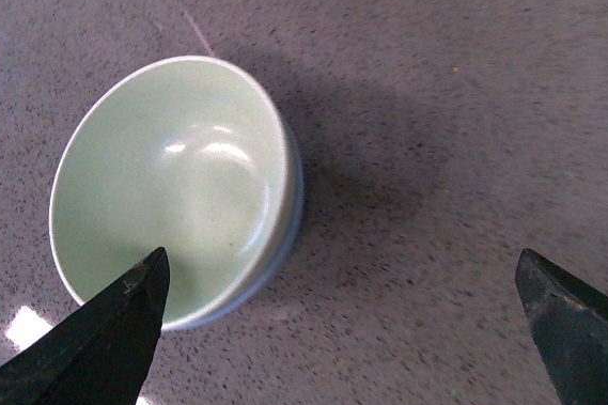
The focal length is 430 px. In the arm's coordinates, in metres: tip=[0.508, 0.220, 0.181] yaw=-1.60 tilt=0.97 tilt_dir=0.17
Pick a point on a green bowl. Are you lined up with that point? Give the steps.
Green bowl: at (181, 164)
Going straight down, the gripper lands at: (383, 312)
Error right in the image ≈ -0.122 m
Error up in the image ≈ 0.089 m
Image right, in the arm's axes = (cos(yaw), sin(yaw)) = (cos(-1.60), sin(-1.60)) = (-0.029, -1.000)
Image up, in the arm's axes = (-sin(yaw), cos(yaw)) = (1.000, -0.029)
Move = error right × image right + error up × image up = -0.122 × (-0.029, -1.000) + 0.089 × (1.000, -0.029) = (0.093, 0.119) m
Goal = tip + move = (0.508, 0.220) + (0.093, 0.119) = (0.601, 0.339) m
Distance to move = √(0.093² + 0.119²) = 0.151 m
Lined up (within 0.02 m)? 0.151 ≥ 0.02, so no
